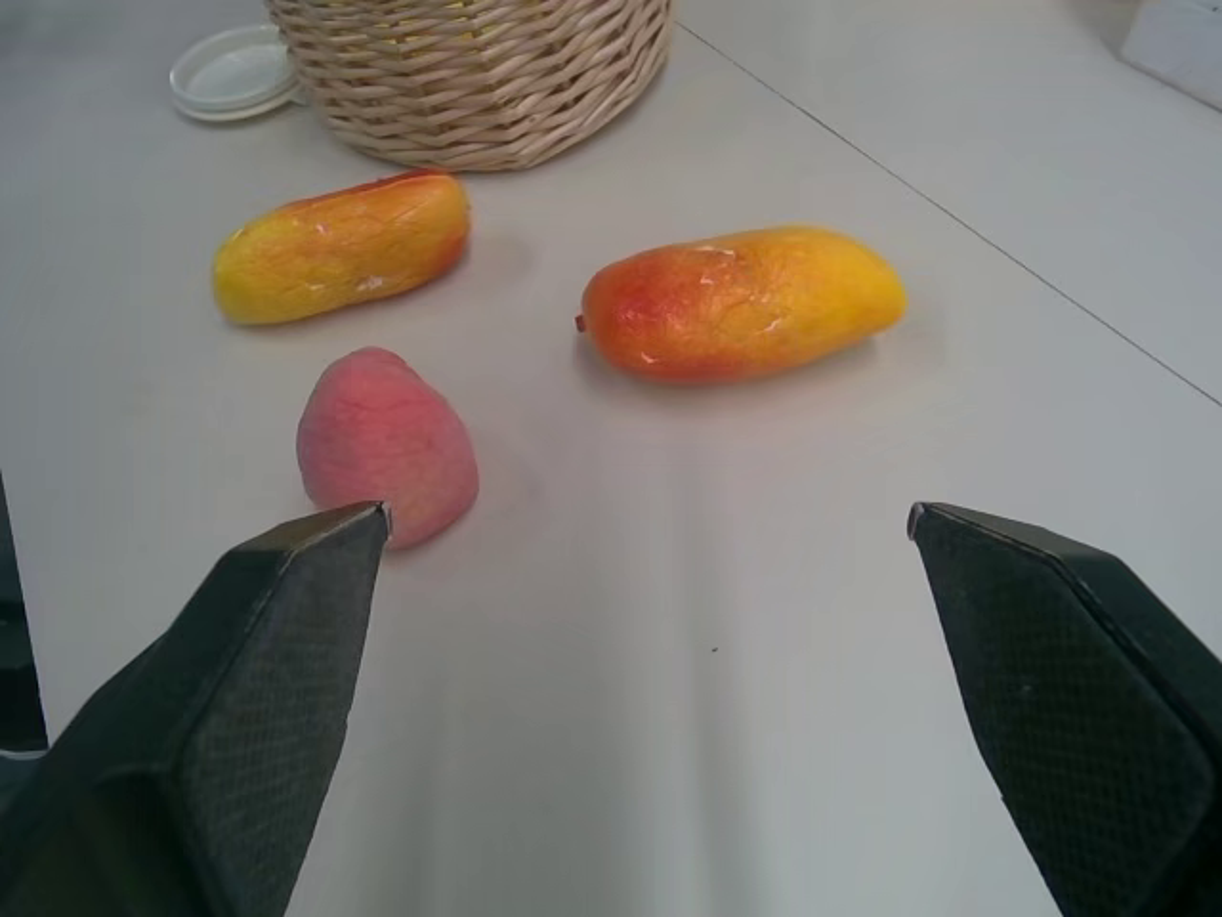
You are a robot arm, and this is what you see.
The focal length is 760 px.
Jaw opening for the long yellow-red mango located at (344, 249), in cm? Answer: 4.4 cm
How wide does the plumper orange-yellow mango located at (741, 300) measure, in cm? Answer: 5.1 cm
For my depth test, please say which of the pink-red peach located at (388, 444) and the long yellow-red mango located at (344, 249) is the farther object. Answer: the long yellow-red mango
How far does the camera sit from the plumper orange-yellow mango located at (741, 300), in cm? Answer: 25.3 cm
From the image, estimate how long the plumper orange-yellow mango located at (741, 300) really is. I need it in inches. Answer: 4.4 in
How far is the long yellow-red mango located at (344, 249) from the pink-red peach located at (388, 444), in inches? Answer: 4.2 in
